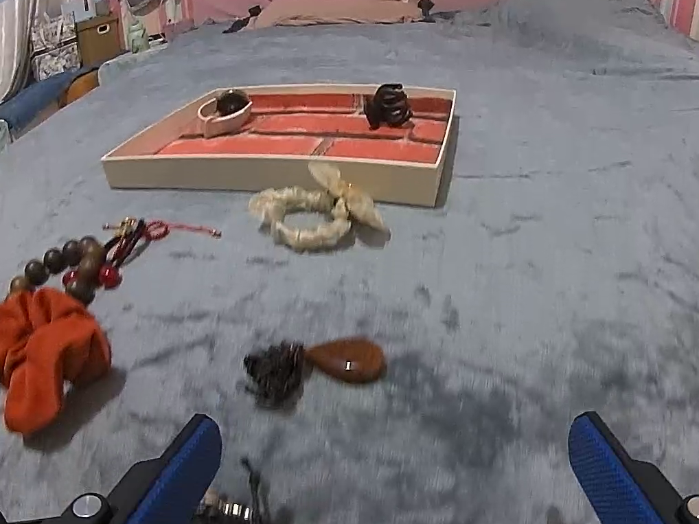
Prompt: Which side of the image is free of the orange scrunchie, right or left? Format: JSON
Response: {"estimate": "right"}

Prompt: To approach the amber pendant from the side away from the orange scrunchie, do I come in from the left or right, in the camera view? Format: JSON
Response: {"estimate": "right"}

